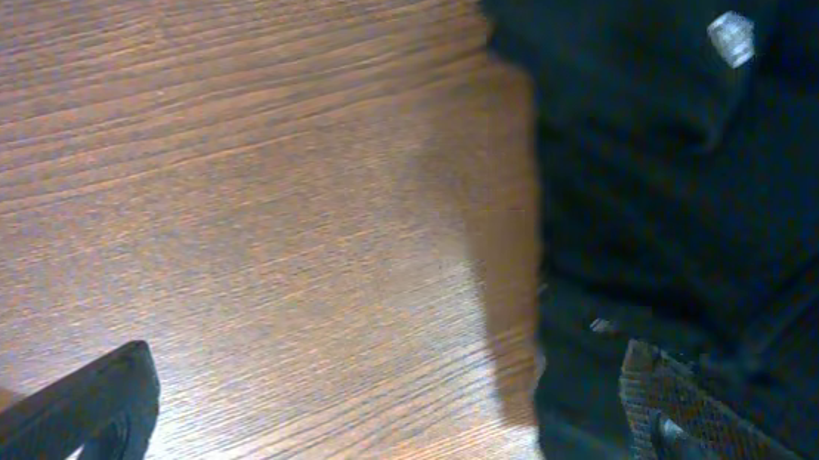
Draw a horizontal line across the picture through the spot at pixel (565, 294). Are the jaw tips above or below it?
Below.
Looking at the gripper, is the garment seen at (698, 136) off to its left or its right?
Right.
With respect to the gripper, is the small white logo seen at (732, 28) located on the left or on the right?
Right.
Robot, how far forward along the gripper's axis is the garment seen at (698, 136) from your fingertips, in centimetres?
12.6cm.
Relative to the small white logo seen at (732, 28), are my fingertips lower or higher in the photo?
Lower.
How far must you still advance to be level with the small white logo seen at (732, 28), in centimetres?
14.0cm.
